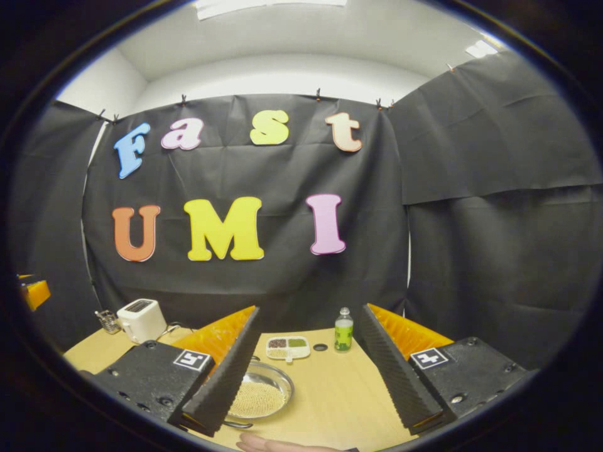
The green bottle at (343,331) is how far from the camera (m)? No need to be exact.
approximately 0.58 m
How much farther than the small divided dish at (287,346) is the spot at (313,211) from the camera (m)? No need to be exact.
approximately 0.37 m
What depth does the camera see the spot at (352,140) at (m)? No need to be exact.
approximately 1.04 m
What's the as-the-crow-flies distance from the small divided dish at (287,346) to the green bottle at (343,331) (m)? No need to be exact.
approximately 0.23 m
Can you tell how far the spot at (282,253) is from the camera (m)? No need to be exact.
approximately 0.96 m
